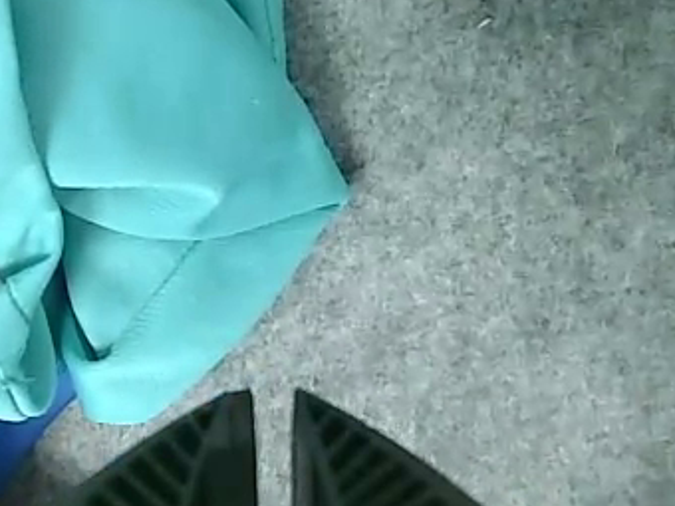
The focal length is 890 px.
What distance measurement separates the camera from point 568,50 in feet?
0.751

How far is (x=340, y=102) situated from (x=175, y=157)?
65 millimetres

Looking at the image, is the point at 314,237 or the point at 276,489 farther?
the point at 276,489

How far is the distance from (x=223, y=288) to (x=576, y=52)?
107mm

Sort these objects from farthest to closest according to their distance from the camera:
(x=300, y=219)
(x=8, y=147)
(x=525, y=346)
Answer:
(x=525, y=346) → (x=300, y=219) → (x=8, y=147)

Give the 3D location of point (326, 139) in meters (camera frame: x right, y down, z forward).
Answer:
(-0.003, -0.030, 0.236)

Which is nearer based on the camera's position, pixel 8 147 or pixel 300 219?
pixel 8 147

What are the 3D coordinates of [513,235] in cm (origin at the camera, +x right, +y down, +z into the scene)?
(4.6, -0.5, 23.7)

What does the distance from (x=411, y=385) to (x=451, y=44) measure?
91 mm

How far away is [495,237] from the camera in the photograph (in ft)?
0.780

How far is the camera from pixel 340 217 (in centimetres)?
23.9

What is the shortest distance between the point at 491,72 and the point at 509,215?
37mm

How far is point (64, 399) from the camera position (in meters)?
0.243

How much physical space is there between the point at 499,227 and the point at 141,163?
101 millimetres

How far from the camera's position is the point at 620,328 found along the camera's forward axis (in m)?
0.239

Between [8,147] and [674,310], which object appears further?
[674,310]

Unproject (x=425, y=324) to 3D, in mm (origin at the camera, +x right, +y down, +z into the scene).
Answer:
(24, 19, 242)

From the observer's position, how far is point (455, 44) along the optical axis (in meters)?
0.230

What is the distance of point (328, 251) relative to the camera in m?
0.241

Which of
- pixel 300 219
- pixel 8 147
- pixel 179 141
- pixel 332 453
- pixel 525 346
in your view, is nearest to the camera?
pixel 332 453

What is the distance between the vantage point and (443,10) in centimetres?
22.9

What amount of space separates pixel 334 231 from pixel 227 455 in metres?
0.129

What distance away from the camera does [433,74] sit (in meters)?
0.232
